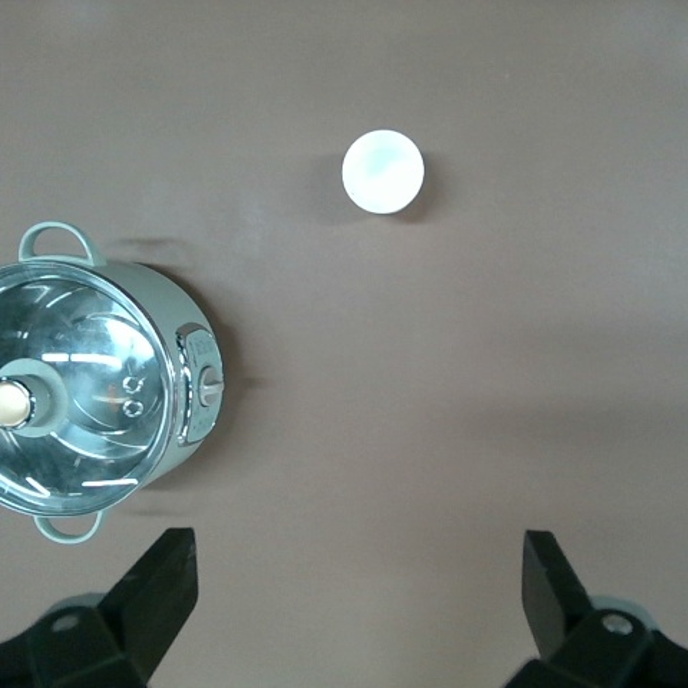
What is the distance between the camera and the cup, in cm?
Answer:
54.2
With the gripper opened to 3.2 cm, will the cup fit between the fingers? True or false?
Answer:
false
